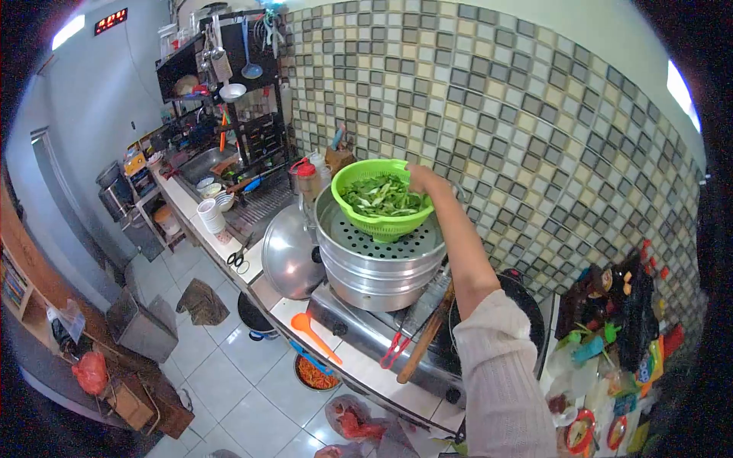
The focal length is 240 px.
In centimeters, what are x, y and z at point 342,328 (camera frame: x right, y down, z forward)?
(-4.6, 28.7, 68.7)

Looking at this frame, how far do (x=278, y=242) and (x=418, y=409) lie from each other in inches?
27.41

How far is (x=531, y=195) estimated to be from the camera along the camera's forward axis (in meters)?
0.535

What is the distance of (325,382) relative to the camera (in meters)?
1.158

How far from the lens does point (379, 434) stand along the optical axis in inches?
37.08

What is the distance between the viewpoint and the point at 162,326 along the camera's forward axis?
134.4 centimetres

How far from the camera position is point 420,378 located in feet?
1.914

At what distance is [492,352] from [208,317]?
1.796 m

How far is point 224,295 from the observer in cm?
152.9

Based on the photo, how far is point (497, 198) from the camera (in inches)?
24.46

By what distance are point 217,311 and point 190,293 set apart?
391 mm

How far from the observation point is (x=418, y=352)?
60.2 centimetres

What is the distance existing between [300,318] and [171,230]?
1833 millimetres

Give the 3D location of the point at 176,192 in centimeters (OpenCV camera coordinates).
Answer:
(-177.3, -43.1, 177.3)

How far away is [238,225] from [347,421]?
3.427 ft

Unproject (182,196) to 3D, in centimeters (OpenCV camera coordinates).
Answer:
(-168.0, -37.9, 176.9)

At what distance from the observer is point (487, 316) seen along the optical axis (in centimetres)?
21.8

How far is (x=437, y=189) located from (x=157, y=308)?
93.06 inches
